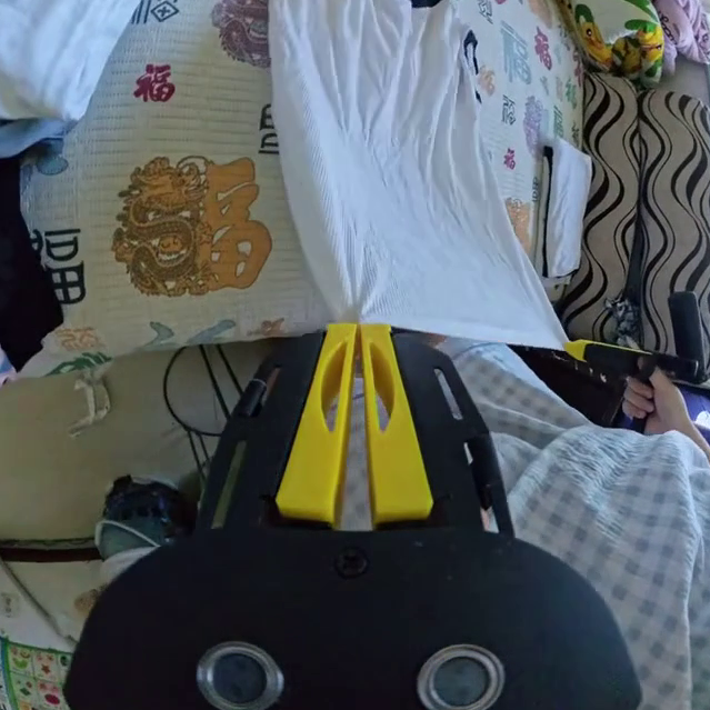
> Find the distance between the spot at pixel column 228, row 90 and the spot at pixel column 135, row 208. (in millimeters) Roughly is fine.
149
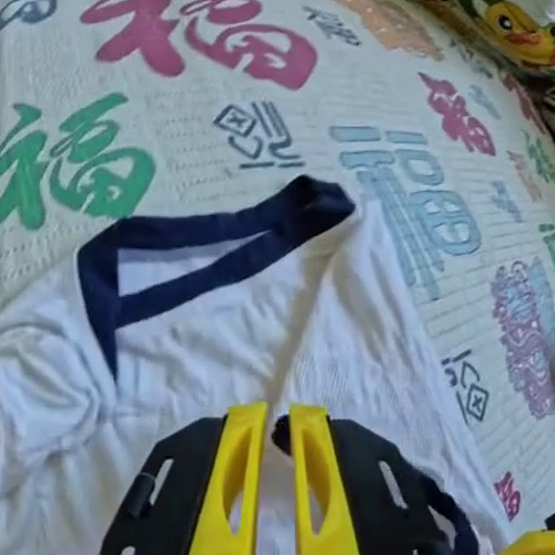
> Find the distance between the spot at pixel column 523, row 248 and the spot at pixel column 403, row 271. (in millimeters) Roughly is fine.
188
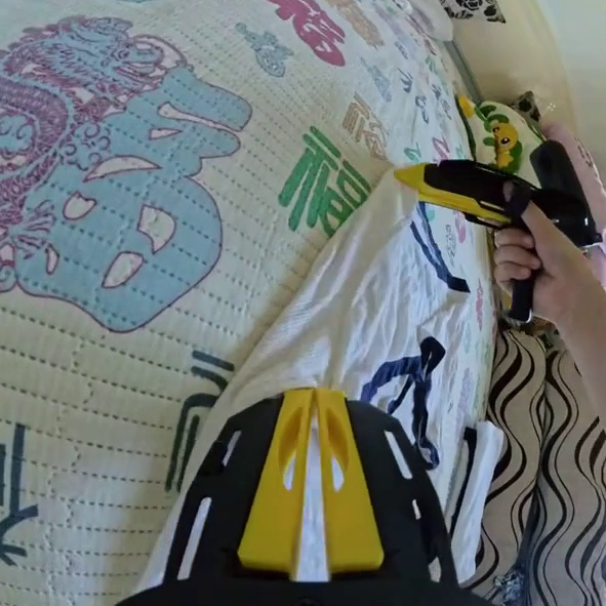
> Find the distance between the spot at pixel column 421, row 256 and the spot at pixel column 460, row 405. (in millimeters) Roughly is fine.
277
